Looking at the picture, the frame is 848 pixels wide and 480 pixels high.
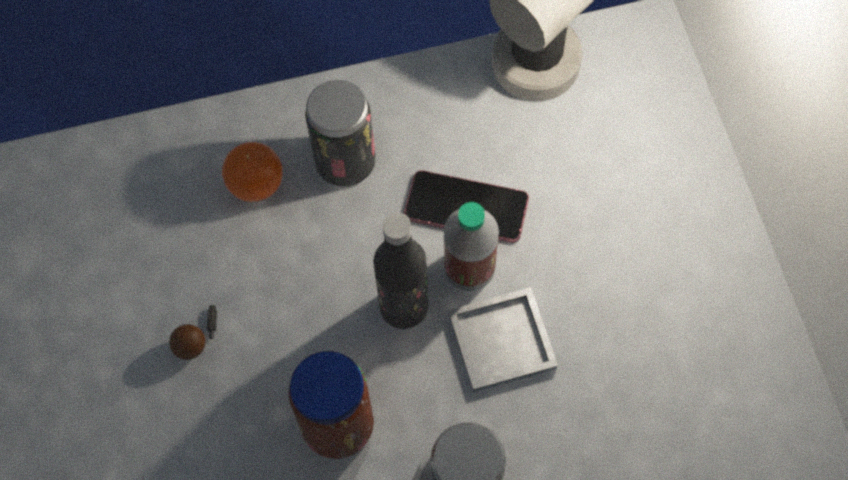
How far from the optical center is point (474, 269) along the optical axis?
148.3cm

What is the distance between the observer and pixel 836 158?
131.5 cm

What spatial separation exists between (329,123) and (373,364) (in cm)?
29.1

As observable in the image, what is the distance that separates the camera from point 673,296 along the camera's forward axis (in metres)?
1.535

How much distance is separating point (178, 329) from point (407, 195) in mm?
333

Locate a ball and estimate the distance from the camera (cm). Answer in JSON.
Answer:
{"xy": [187, 341], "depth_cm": 147.9}

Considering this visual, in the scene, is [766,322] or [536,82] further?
[536,82]

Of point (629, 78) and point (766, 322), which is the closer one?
point (766, 322)

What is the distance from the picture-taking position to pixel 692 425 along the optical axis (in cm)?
146.8

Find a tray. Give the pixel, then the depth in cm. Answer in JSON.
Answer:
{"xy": [502, 339], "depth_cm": 151.3}

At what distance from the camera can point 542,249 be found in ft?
5.133

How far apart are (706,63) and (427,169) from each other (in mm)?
390

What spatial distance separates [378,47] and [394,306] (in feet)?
3.503

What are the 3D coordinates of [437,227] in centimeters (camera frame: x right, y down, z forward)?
(1.7, -1.6, 157.8)

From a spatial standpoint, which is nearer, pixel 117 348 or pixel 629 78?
pixel 117 348

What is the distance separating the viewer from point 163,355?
1516 mm

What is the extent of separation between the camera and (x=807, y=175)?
1401 mm

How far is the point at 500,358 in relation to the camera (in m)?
1.503

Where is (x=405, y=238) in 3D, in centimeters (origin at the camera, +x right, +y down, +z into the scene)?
(-1.9, -0.2, 132.8)
